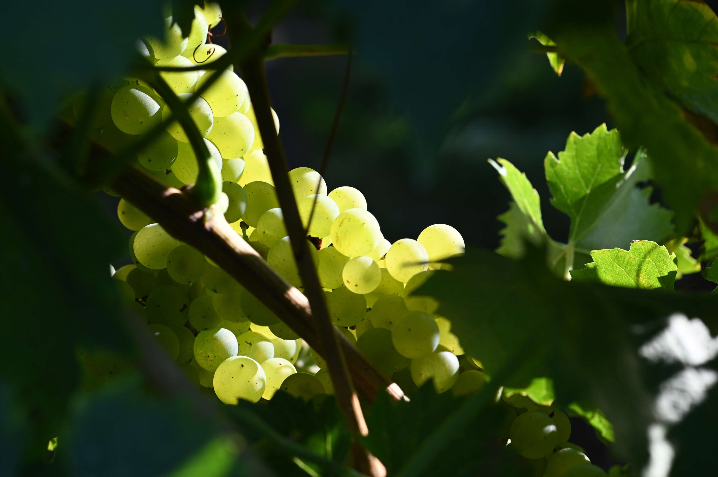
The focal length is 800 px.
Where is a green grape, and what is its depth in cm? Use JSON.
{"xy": [240, 380], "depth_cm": 21.8}
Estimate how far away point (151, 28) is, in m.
0.14
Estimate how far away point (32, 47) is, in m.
0.13
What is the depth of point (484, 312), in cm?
17.5
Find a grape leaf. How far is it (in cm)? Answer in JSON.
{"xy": [632, 267], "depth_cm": 22.5}
